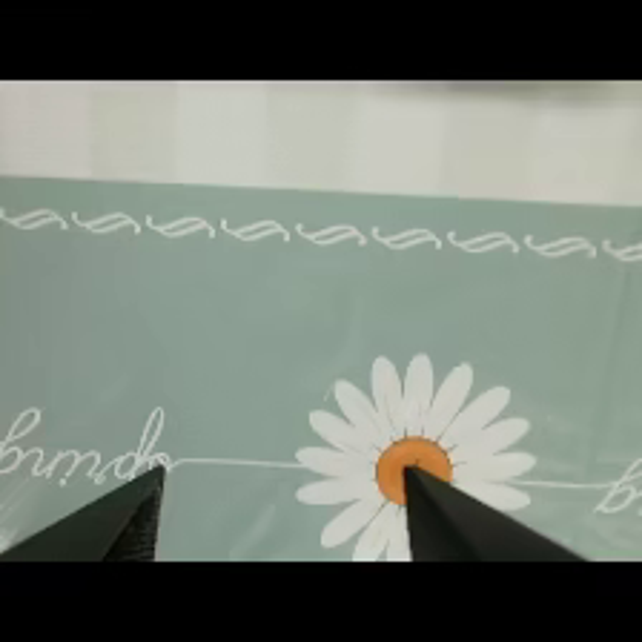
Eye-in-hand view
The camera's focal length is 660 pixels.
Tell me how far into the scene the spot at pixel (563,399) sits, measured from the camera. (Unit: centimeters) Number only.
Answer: 33.1
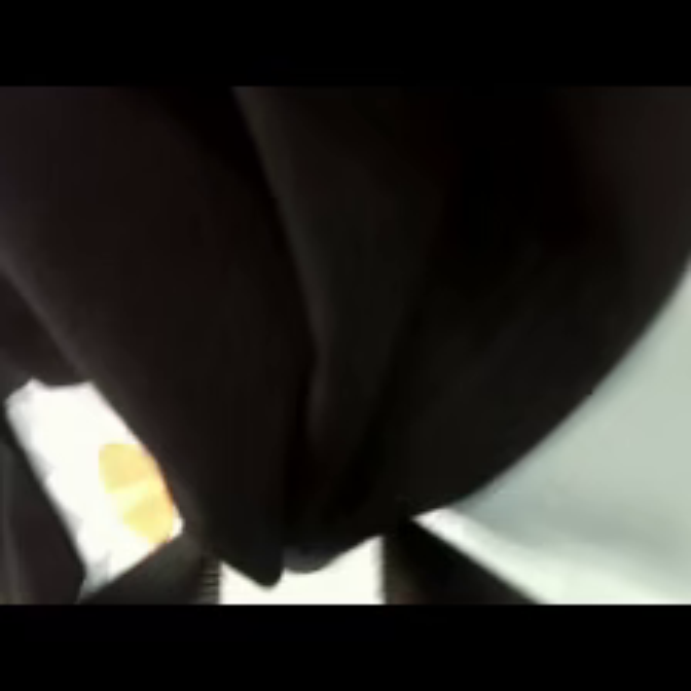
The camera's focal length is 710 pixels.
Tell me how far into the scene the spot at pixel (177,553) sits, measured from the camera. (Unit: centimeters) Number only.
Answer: 15.5
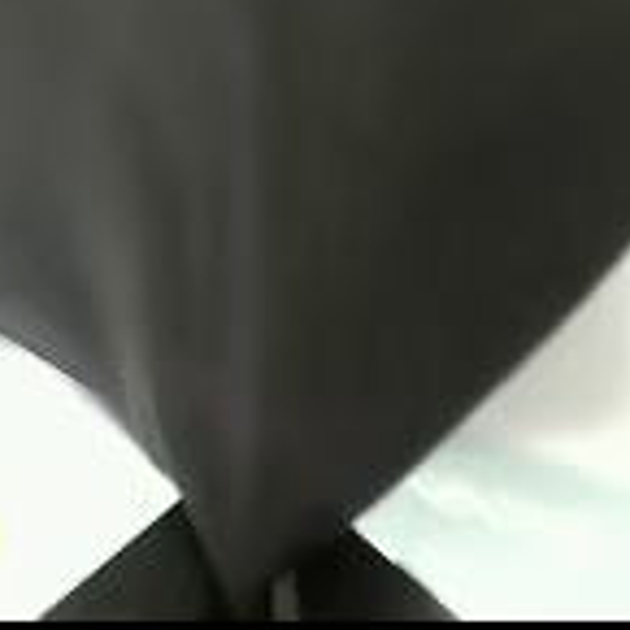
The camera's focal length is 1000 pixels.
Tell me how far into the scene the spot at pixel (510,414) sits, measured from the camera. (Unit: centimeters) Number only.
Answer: 25.7
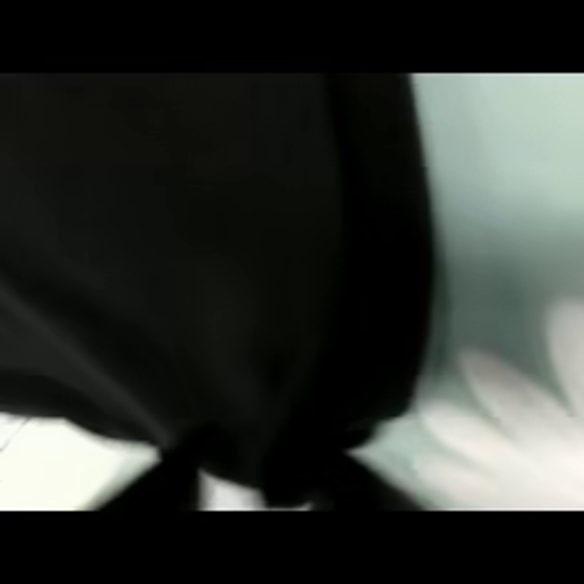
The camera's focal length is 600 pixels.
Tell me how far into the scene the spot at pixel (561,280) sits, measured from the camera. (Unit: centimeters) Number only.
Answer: 9.6
